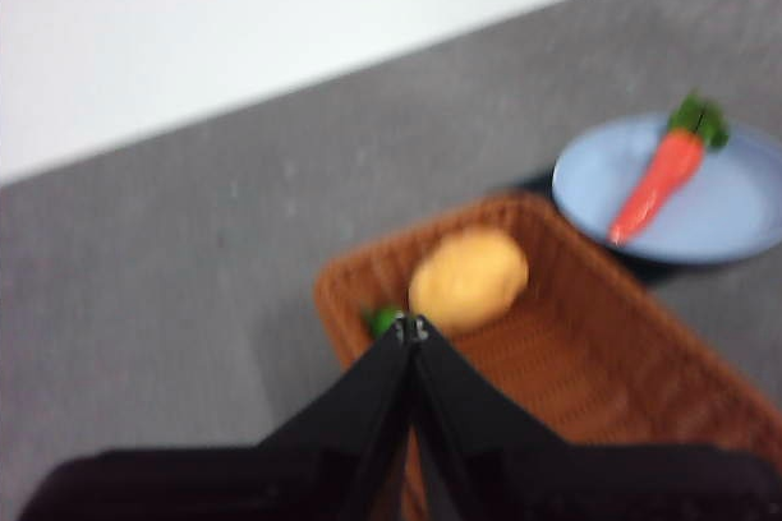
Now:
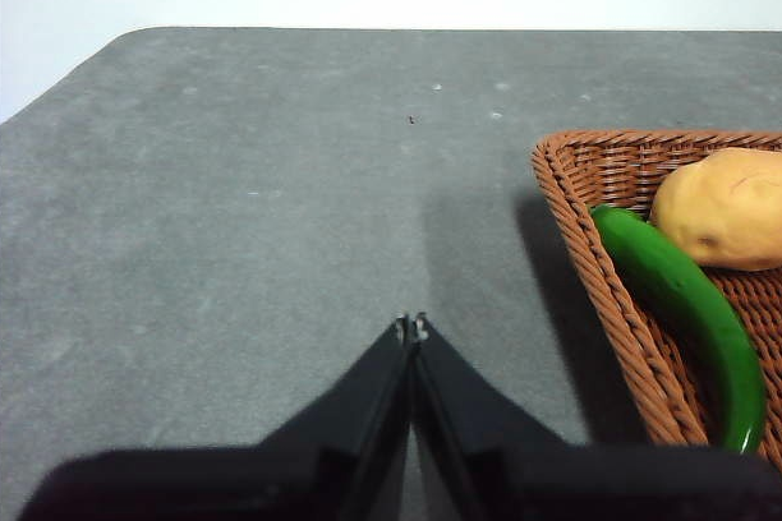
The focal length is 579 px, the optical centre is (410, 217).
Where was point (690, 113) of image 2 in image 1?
[442, 150]
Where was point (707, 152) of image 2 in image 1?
[439, 235]
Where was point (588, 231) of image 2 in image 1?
hidden
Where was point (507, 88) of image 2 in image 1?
[296, 173]
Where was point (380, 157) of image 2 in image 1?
[203, 299]
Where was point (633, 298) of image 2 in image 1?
hidden
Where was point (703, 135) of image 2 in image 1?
[432, 225]
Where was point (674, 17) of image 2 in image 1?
[416, 39]
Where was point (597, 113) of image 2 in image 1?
[372, 176]
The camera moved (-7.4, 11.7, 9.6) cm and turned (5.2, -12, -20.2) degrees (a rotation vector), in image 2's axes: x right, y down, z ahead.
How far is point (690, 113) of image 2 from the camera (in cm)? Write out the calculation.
In image 1: (442, 150)
Lens distortion: small
With the camera's turn undone = (442, 150) rotated by (-5.2, 12, 20.2) degrees = (577, 238)
Parallax in y = 238 - 113 = 125 px
Pixels from centre = 238 - 217 = 21 px
Depth = (focal length * move down - pixels from centre * move ahead) / parallax = (579 * 11.7 - 21 * 9.6) / 125 = (6774.3 - 201.6) / 125 = 6572.7 / 125 = 52.6 cm
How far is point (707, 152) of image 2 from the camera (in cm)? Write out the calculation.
In image 1: (439, 235)
Lens distortion: small
With the camera's turn undone = (439, 235) rotated by (-5.2, 12, 20.2) degrees = (544, 319)
Parallax in y = 319 - 152 = 167 px
Pixels from centre = 319 - 217 = 102 px
Depth = (focal length * move down - pixels from centre * move ahead) / parallax = (579 * 11.7 - 102 * 9.6) / 167 = (6774.3 - 979.2) / 167 = 5795.1 / 167 = 34.7 cm
